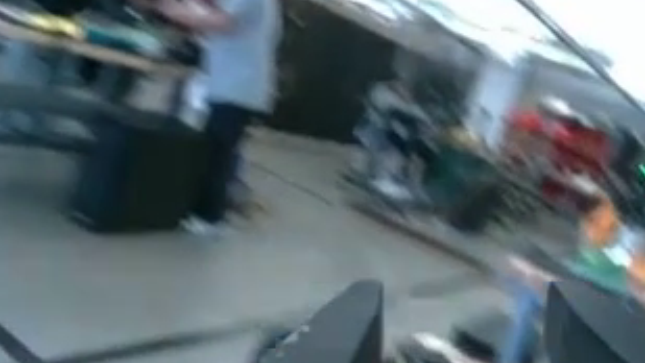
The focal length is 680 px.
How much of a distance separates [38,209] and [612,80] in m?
3.966

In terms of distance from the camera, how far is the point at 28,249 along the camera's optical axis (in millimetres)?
3029

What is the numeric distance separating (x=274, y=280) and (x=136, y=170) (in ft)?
2.830

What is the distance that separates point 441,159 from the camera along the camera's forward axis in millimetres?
5390

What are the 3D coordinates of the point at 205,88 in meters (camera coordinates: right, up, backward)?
(-0.585, 0.475, -3.590)

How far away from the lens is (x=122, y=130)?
3.328 metres

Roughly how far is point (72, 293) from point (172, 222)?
98.2 centimetres

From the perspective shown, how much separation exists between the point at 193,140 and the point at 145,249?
59.8cm

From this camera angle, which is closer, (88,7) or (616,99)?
(88,7)

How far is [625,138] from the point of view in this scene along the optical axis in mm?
4951

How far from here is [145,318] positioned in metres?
2.726

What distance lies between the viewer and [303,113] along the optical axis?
18.722ft

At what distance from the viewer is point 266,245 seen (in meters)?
3.988

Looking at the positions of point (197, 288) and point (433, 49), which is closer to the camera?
point (197, 288)

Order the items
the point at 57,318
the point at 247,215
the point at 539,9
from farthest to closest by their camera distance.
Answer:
1. the point at 539,9
2. the point at 247,215
3. the point at 57,318

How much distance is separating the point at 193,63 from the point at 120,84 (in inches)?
14.92

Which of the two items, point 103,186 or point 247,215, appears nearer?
point 103,186

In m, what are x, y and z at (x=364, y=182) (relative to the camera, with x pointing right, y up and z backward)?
(0.362, -0.009, -5.681)

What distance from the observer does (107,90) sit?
3.583 meters

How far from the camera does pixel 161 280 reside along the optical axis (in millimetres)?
3114

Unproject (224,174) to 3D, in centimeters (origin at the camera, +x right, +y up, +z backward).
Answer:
(-52.2, 3.9, -380.9)

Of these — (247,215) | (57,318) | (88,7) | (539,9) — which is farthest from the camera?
(539,9)

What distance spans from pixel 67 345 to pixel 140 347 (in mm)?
248
